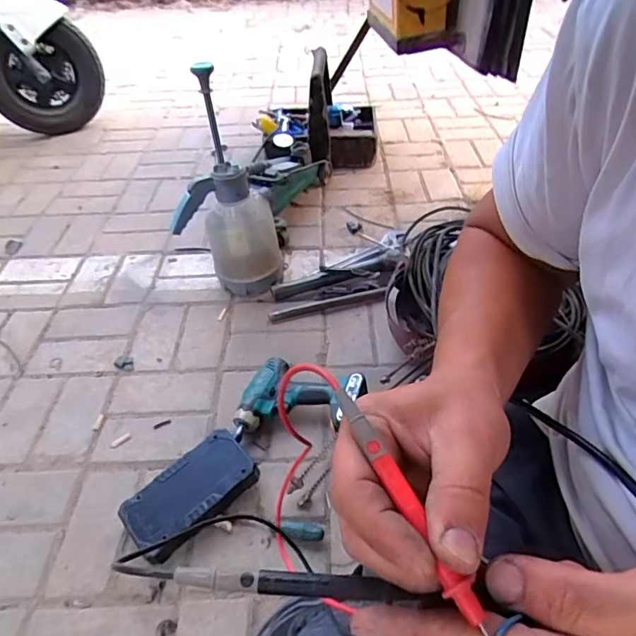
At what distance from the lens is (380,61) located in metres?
2.124

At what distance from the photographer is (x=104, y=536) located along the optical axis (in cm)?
72.7

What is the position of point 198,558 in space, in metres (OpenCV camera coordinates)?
(-0.168, 0.337, 0.694)

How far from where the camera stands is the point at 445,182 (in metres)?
1.432

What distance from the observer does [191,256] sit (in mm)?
1216

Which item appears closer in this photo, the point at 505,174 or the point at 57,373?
the point at 505,174

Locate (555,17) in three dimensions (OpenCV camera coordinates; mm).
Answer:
(1110, -1407, 2315)

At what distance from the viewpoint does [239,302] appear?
1.088 m

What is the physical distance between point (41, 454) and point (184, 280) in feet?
1.560

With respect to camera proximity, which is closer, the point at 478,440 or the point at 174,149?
the point at 478,440

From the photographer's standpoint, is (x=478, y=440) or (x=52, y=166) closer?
(x=478, y=440)

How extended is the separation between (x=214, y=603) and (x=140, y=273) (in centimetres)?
76.6

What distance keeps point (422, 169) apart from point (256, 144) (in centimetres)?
55.9

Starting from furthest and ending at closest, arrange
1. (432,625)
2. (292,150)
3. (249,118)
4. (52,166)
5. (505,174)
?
(249,118), (52,166), (292,150), (505,174), (432,625)

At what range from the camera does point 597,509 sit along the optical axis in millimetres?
308

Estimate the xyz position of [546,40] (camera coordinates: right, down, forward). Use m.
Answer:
(1.050, -1.274, 2.272)

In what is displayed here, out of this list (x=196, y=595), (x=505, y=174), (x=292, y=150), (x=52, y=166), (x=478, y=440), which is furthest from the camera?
(x=52, y=166)

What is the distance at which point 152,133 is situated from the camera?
67.84 inches

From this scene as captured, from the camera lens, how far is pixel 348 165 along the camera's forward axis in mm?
1469

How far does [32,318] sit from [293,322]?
0.574 meters

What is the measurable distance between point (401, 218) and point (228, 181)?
1.737ft

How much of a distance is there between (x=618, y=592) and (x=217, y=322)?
36.61 inches

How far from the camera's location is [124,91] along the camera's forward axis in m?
1.932
